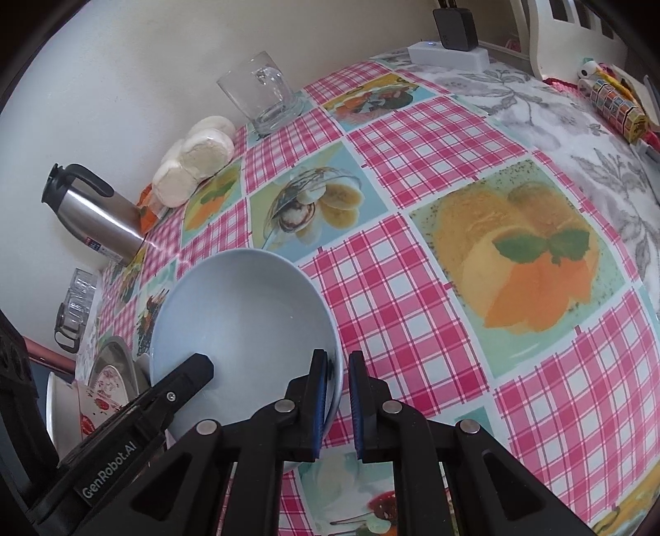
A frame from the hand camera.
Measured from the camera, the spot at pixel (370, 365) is 132 mm away.
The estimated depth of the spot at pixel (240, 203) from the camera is 252 mm.
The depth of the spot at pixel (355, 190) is 185 mm.
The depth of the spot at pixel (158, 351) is 121 mm.
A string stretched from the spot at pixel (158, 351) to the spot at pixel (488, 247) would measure 203 mm.
